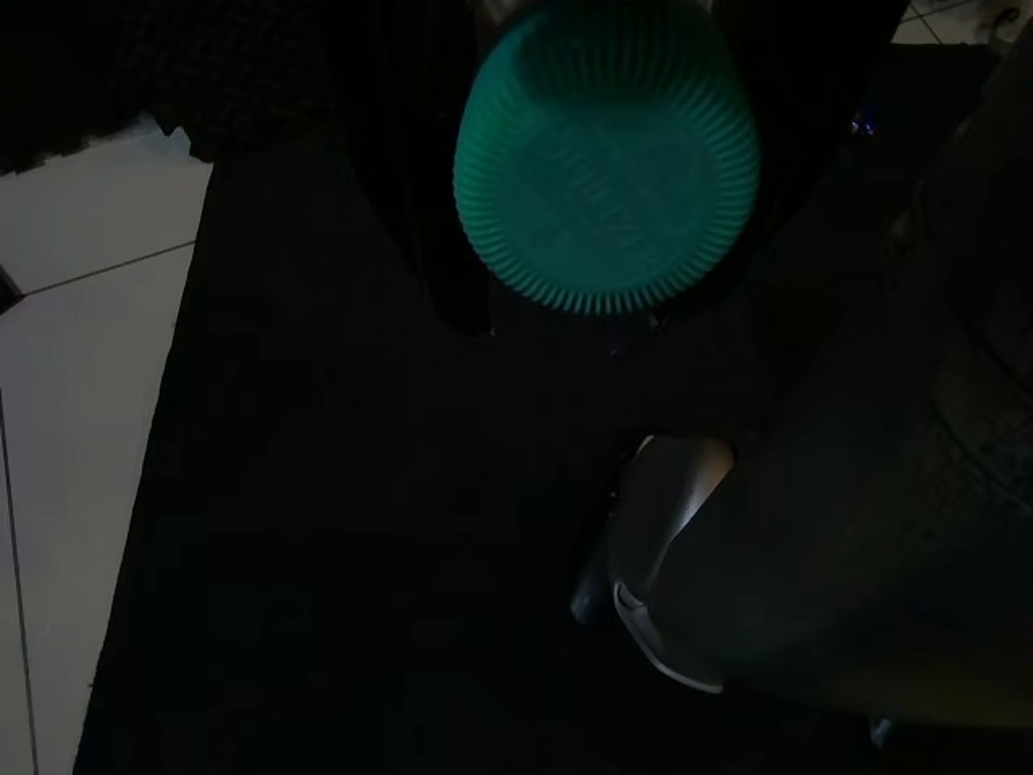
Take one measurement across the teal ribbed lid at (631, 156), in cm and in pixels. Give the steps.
Actual size ≈ 3.1 cm
Opposite edges: (457, 156), (757, 156)
Size in the image = 757 − 457 = 300 px
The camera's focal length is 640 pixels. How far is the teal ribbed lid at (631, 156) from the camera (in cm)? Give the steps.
Depth = focal length × actual size ÷ size in the image = 640 × 3.1 ÷ 300 = 6.6 cm
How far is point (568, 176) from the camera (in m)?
0.07
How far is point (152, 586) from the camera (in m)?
0.57
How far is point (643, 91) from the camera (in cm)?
6.2
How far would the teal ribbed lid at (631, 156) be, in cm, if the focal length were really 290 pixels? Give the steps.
Depth = focal length × actual size ÷ size in the image = 290 × 3.1 ÷ 300 = 3.0 cm
